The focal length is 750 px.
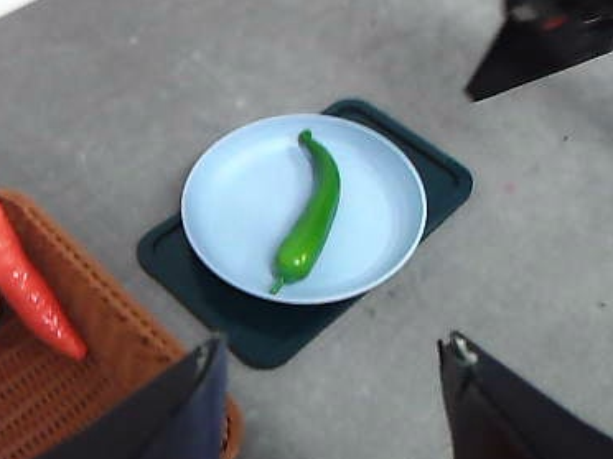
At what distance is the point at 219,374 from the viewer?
126 mm

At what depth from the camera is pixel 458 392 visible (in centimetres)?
11.6

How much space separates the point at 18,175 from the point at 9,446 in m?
0.262

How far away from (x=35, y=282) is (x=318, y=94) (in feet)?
1.096

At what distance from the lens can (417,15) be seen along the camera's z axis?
823 millimetres

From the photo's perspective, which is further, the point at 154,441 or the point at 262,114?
the point at 262,114

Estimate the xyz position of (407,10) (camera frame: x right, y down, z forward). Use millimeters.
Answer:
(114, -246, 830)

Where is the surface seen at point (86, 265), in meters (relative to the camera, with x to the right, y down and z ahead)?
(-0.156, 0.026, 0.539)

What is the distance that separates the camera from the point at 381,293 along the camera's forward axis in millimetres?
595

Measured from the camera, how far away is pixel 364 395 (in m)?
0.541

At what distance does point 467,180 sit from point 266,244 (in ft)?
0.626

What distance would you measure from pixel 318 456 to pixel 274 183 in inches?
9.83

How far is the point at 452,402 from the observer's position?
121mm

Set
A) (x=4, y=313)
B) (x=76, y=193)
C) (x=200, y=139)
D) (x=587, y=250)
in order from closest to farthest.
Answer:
(x=4, y=313)
(x=587, y=250)
(x=76, y=193)
(x=200, y=139)

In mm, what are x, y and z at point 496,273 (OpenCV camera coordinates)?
(155, 36, 606)

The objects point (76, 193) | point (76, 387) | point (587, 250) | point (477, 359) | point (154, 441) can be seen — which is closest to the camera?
point (154, 441)

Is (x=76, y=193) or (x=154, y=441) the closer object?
(x=154, y=441)

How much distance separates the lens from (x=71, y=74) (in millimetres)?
758

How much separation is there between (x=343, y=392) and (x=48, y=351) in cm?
21.4

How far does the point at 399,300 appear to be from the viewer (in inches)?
23.23

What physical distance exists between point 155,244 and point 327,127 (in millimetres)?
194

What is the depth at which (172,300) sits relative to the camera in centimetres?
59.3
